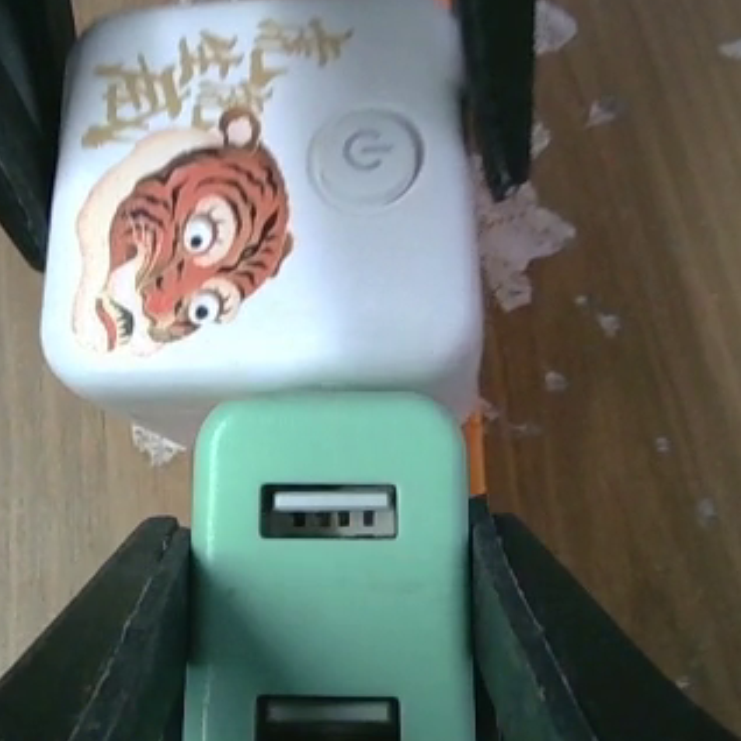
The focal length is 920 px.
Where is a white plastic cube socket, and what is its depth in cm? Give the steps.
Location: (266, 229)
Opposite edges: (51, 231), (472, 201)
Apparent size = sqrt((472 - 51)^2 + (231 - 201)^2) = 422 px
Actual size ≈ 5.5 cm
Distance from the camera = focal length * actual size / apparent size = 920 * 5.5 / 422 = 12.0 cm
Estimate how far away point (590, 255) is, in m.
0.21
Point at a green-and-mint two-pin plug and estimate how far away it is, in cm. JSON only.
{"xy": [329, 665], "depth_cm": 7.8}
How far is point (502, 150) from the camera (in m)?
0.12
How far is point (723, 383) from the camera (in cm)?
19.4
